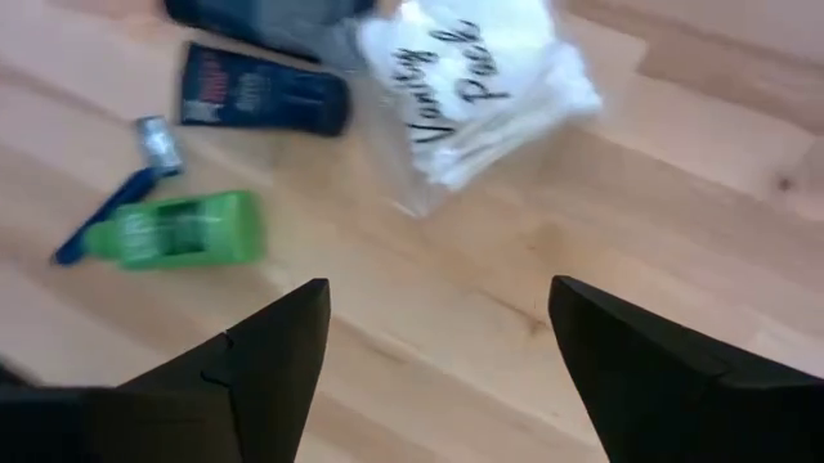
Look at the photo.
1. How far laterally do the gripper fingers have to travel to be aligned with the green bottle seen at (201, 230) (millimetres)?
113 millimetres to the left or so.
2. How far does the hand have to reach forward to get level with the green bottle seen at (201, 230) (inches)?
3.8 inches along the approach axis.
